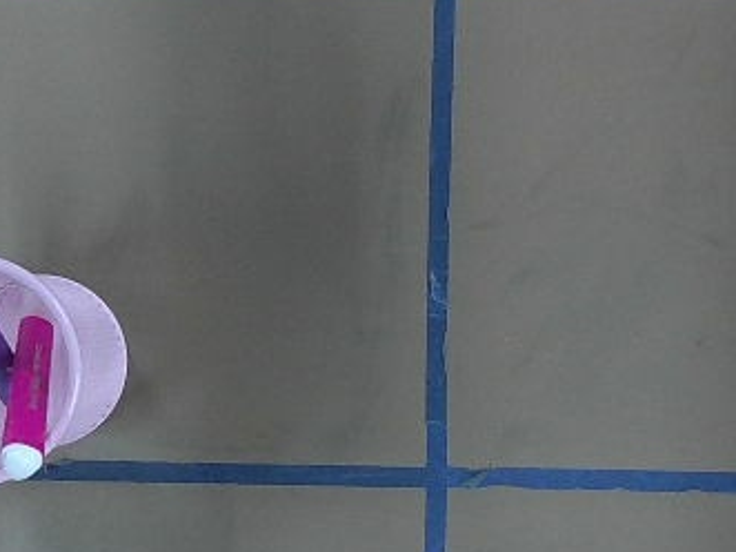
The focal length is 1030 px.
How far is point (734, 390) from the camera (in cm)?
49.3
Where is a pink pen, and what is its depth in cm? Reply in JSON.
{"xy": [25, 426], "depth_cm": 37.9}
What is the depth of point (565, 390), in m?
0.49
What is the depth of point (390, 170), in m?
0.49
